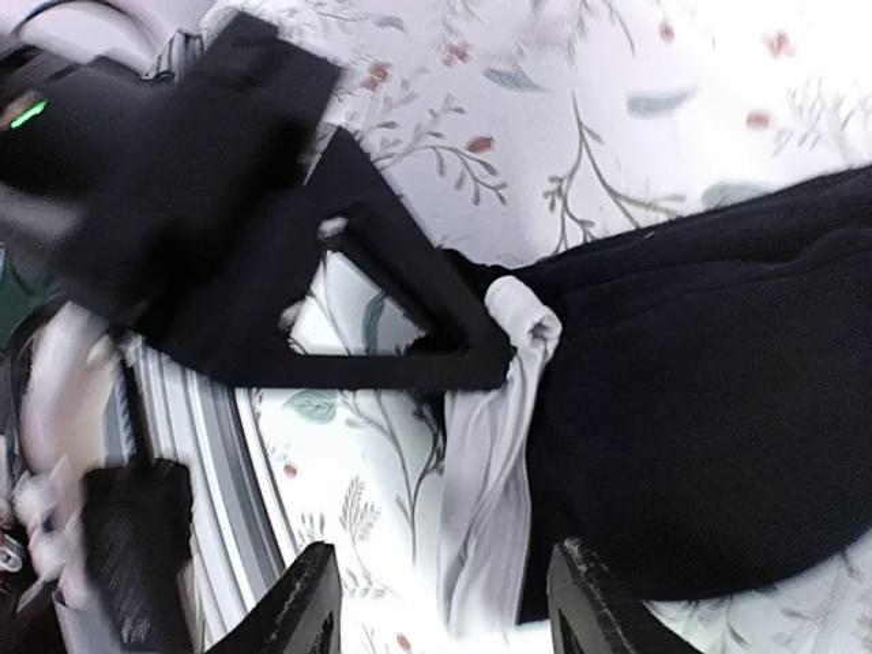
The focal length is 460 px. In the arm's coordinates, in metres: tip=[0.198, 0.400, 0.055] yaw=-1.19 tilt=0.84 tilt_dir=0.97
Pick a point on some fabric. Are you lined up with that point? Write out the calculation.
Fabric: pixel (485, 493)
Going straight down, the gripper lands at: (517, 525)
Error right in the image: about -0.007 m
Error up in the image: about 0.010 m
Image right, in the arm's axes = (cos(yaw), sin(yaw)) = (cos(-1.19), sin(-1.19)) = (0.372, -0.928)
Image up, in the arm's axes = (-sin(yaw), cos(yaw)) = (0.928, 0.372)
Move = error right * image right + error up * image up = -0.007 * (0.372, -0.928) + 0.010 * (0.928, 0.372) = (0.007, 0.010) m
New position = tip + move = (0.198, 0.400) + (0.007, 0.010) = (0.205, 0.410) m
Length of the move = sqrt(0.007^2 + 0.010^2) = 0.012 m
Lined up (within 0.02 m)? 0.012 < 0.02, so yes
